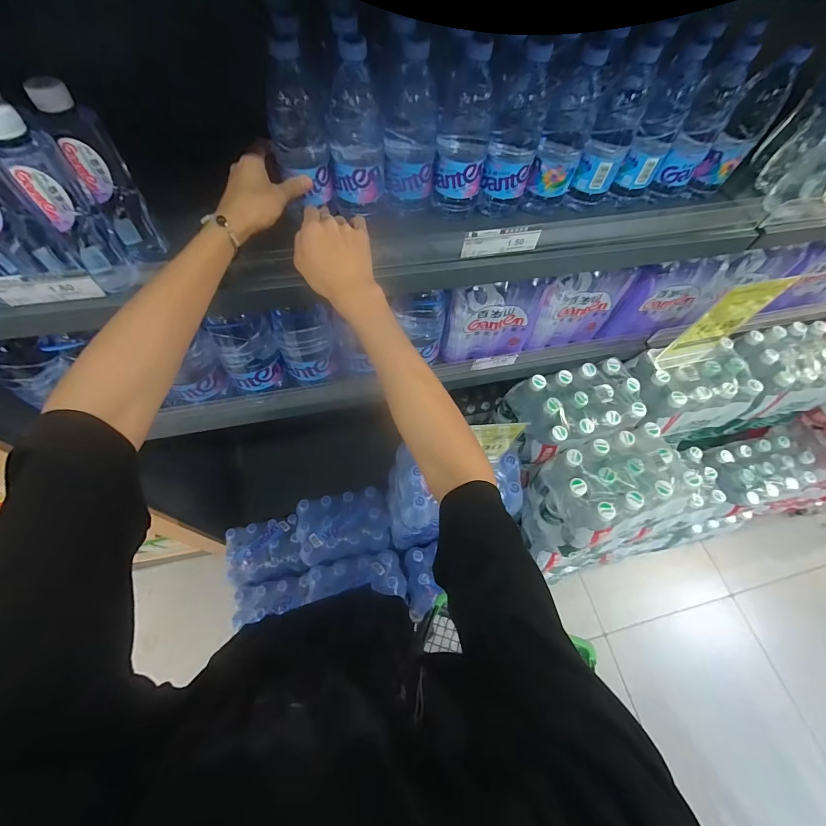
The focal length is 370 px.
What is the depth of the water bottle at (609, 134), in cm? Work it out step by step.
Endpoints: (645, 41), (585, 209)
Actual size ~ 24.8 cm
Size in the image = sqrt((645 - 585)**2 + (209 - 41)**2) = 178 px
Depth = focal length * actual size / size in the image = 370 * 24.8 / 178 = 51.6 cm
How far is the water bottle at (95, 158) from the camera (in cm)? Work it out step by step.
Endpoints: (39, 77), (162, 259)
Actual size ~ 24.7 cm
Size in the image = sqrt((162 - 39)**2 + (259 - 77)**2) = 220 px
Depth = focal length * actual size / size in the image = 370 * 24.7 / 220 = 41.5 cm
